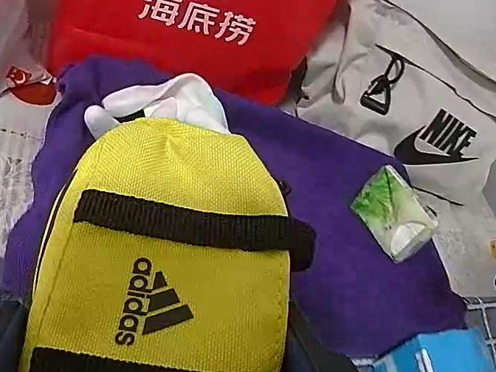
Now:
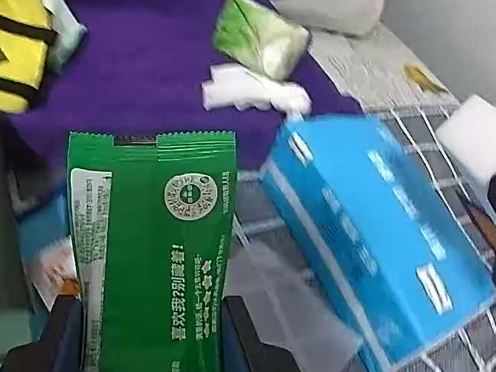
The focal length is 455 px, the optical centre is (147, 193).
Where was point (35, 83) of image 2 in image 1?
hidden
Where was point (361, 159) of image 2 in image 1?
out of view
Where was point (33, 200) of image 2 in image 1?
hidden
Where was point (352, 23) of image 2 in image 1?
[460, 192]
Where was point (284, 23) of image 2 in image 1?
[420, 207]
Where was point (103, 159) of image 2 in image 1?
out of view
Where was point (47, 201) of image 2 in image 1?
hidden
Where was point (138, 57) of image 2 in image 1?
hidden
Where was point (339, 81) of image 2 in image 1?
[442, 259]
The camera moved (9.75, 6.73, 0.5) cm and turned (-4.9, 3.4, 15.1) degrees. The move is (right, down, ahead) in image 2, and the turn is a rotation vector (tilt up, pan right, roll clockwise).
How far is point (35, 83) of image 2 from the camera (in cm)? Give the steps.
Same point in image 1: hidden, so can't triangulate
Depth by eye ≈ 29.1 cm
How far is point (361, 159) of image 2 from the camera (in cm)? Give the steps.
Same point in image 1: out of view, so can't triangulate
Depth by eye ≈ 25.1 cm
